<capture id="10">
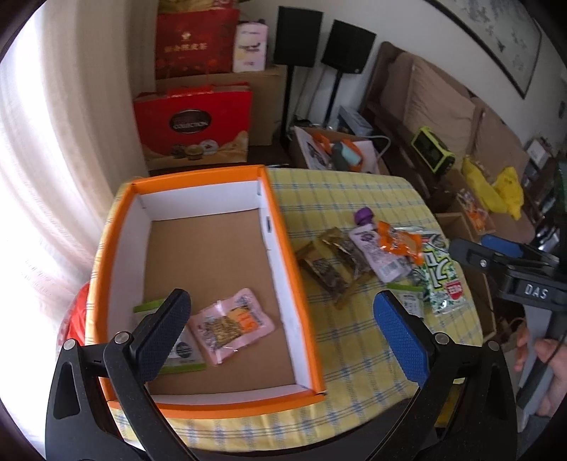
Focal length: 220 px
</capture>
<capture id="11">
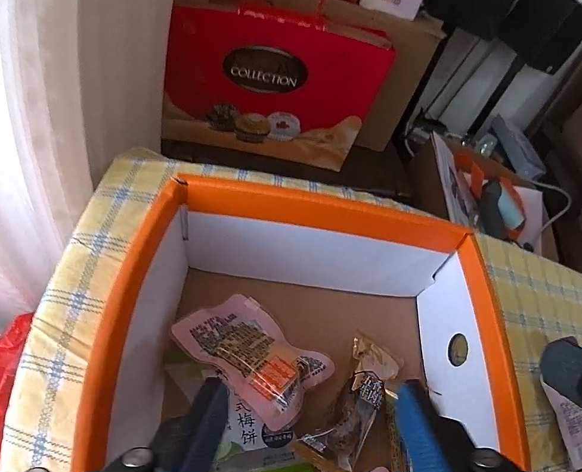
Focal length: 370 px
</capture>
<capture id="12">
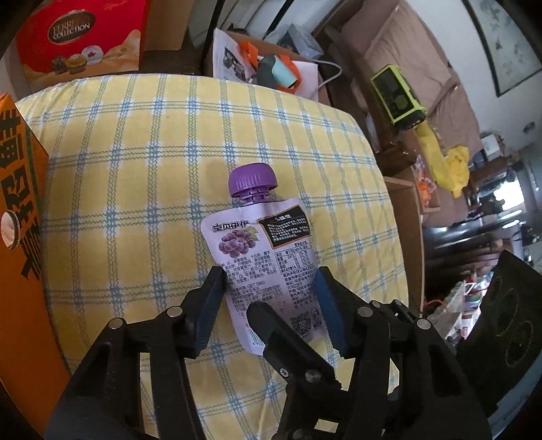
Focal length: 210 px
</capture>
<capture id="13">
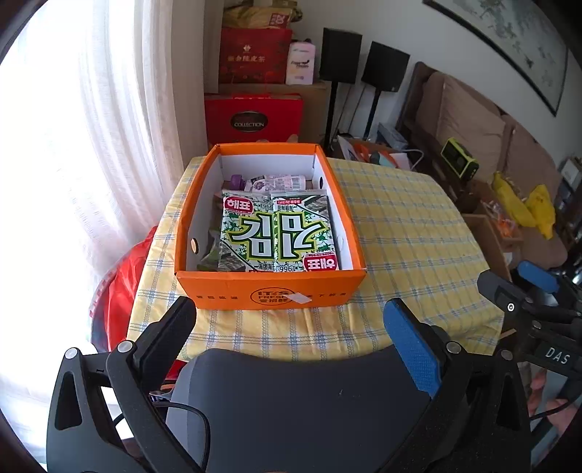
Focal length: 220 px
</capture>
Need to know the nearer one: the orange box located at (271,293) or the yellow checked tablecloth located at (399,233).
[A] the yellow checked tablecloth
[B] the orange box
B
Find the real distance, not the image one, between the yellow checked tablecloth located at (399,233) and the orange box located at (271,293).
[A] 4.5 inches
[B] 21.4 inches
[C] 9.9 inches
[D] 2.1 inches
C
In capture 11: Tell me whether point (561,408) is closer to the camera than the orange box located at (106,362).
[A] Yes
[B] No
B
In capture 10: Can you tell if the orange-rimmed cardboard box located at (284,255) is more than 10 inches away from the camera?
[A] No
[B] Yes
A
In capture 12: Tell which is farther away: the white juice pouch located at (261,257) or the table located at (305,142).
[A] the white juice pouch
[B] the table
B
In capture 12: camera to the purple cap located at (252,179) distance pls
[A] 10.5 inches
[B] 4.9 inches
B
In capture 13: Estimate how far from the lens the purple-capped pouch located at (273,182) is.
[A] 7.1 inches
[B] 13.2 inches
B
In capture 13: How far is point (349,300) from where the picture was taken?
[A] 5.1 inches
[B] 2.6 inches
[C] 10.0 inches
C
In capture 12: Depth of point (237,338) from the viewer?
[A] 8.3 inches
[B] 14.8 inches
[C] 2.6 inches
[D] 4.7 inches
D
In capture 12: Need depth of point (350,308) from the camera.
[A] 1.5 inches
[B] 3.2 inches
B
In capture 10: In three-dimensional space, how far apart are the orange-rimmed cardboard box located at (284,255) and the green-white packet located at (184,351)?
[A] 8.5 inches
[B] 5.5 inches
B
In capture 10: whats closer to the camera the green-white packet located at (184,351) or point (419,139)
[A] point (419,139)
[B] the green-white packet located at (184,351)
B
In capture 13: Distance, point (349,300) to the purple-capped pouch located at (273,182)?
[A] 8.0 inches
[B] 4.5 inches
A
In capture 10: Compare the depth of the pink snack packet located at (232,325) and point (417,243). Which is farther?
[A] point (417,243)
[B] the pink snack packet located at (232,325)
A
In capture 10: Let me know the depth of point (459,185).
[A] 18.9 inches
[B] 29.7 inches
B
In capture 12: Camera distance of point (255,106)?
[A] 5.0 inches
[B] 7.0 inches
B
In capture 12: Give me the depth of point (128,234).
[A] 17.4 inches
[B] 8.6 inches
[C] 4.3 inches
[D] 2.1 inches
C
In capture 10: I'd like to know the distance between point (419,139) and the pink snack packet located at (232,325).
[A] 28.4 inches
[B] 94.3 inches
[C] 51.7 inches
A
